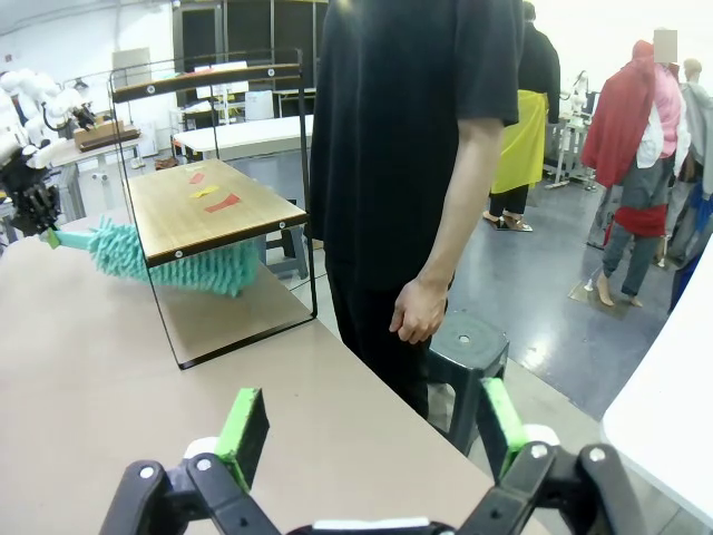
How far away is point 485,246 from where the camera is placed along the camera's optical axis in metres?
2.76

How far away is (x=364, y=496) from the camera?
33.6 cm

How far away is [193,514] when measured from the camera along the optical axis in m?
0.09

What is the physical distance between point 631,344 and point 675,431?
1717mm

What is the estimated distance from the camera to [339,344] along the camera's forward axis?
0.53 meters

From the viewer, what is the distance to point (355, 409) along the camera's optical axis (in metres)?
0.43

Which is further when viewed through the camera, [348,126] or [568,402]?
[568,402]

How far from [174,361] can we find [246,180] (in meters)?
0.31

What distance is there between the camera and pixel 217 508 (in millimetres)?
80

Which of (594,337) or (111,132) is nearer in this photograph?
(594,337)

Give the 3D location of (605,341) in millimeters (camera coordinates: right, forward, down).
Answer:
(1274, 1769, 329)

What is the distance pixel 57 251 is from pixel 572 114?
4812mm

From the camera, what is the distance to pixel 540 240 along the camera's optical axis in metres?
2.85

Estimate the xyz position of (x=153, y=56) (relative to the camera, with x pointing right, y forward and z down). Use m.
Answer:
(-3.419, 5.425, -3.713)

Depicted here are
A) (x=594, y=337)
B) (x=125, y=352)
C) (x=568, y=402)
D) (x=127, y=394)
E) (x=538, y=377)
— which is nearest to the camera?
(x=127, y=394)

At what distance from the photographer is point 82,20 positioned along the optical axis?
4.30 m

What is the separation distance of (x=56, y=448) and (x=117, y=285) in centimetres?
37.0

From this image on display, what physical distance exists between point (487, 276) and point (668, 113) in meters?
1.46

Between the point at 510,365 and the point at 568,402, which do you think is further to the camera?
the point at 510,365

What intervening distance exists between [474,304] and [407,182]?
1.64 metres

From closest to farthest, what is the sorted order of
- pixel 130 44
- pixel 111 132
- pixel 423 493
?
pixel 423 493 < pixel 111 132 < pixel 130 44

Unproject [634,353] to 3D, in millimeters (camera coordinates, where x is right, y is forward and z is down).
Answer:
(1399, 1662, 385)

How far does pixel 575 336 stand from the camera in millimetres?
1827
